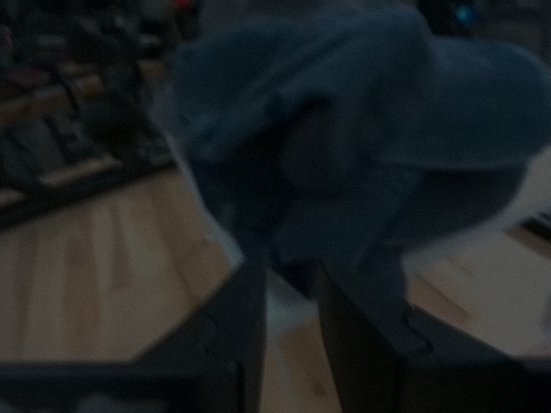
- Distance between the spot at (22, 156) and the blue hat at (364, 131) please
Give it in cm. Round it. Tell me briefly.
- Roughly 200 cm in a straight line.
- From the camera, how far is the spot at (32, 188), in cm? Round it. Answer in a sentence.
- The spot at (32, 188) sits about 69 cm away.
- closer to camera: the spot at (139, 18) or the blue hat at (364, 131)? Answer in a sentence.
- It's the blue hat at (364, 131).
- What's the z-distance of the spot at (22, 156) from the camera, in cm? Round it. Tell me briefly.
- Approximately 179 cm.
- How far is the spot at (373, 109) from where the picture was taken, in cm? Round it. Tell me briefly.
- 17 cm.
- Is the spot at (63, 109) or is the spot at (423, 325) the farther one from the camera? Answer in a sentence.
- The farther one is the spot at (63, 109).
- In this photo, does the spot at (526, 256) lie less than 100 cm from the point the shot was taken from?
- yes
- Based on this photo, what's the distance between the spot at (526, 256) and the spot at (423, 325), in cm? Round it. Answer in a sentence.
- I'd say 42 cm.
